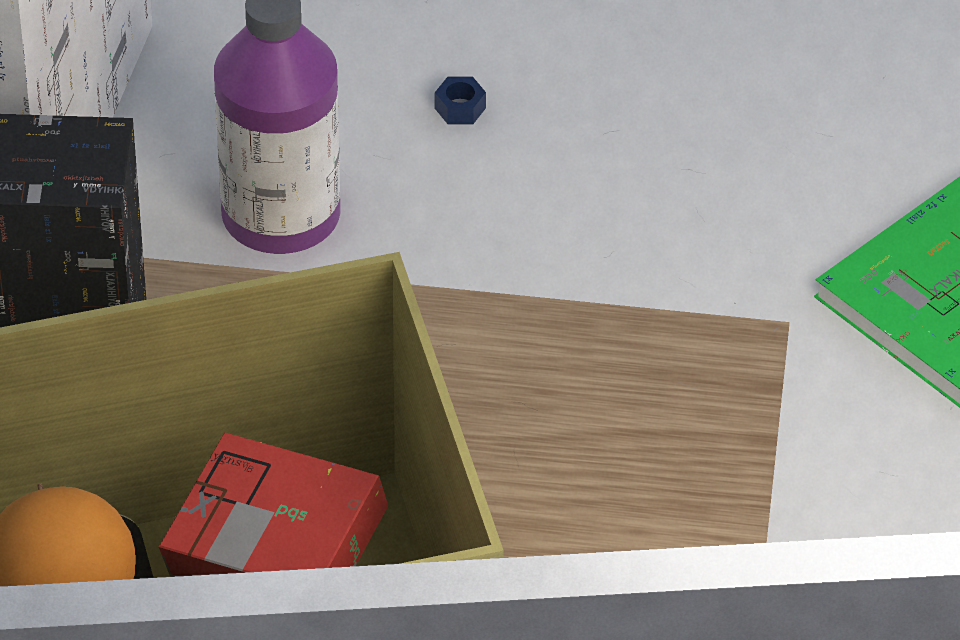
Euclidean the box at x=272, y=513–the nut at x=460, y=91:
42 cm
the nut at x=460, y=91-the box at x=272, y=513 closer to camera:
The box
est. distance the bottle at x=277, y=131 to the point at x=314, y=434:
18 cm
measured depth of the bottle at x=277, y=131:
228 cm
camera range to the point at x=161, y=36:
247 cm
